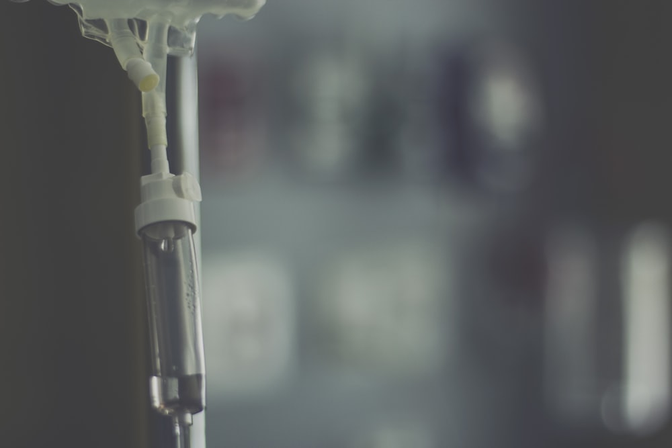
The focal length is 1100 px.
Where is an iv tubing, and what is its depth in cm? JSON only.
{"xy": [157, 94], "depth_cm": 34.2}
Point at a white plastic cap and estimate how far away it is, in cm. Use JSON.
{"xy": [167, 199], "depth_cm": 32.7}
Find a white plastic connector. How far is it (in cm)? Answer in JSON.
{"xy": [131, 56], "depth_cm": 34.1}
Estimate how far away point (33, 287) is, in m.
0.39
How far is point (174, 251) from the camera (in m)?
0.33
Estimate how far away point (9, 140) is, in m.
0.39
